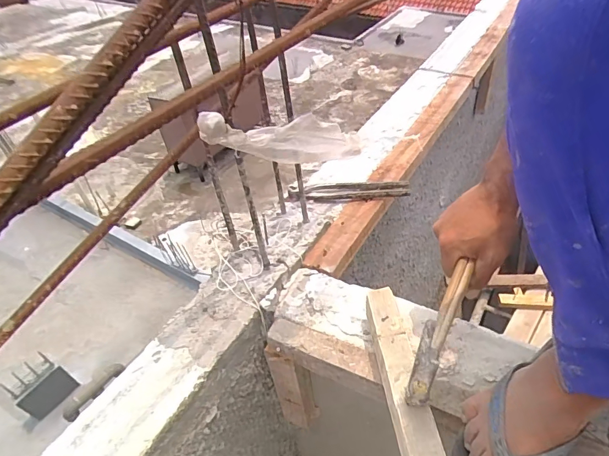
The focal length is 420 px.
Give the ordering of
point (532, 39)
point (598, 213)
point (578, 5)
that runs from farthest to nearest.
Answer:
point (598, 213)
point (532, 39)
point (578, 5)

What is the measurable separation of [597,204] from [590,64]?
0.296 feet

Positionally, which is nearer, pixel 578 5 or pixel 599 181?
pixel 578 5

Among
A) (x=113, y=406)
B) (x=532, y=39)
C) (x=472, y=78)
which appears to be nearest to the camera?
(x=532, y=39)

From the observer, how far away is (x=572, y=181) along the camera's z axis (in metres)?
0.237

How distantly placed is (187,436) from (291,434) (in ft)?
1.253

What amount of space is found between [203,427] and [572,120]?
0.542 m

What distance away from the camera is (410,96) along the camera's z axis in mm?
1045

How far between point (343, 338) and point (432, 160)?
0.779 metres

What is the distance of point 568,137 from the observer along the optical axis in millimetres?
219

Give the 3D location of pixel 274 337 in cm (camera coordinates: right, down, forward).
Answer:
(-3.9, 14.9, 57.5)

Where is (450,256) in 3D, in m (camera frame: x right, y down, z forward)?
(0.168, 0.033, 0.470)

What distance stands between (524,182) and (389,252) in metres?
0.784

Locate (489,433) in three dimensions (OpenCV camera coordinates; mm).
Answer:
(191, 212, 417)

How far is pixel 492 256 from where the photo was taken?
17.83 inches

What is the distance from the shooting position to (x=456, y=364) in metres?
0.511

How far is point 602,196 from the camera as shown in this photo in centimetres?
23.3

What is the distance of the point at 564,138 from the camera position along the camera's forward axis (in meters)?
0.222

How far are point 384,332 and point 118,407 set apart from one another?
12.74 inches

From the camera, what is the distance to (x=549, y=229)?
0.966 feet

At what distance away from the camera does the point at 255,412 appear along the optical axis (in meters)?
0.676

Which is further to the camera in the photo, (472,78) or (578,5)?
(472,78)

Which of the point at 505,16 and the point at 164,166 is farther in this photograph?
the point at 505,16
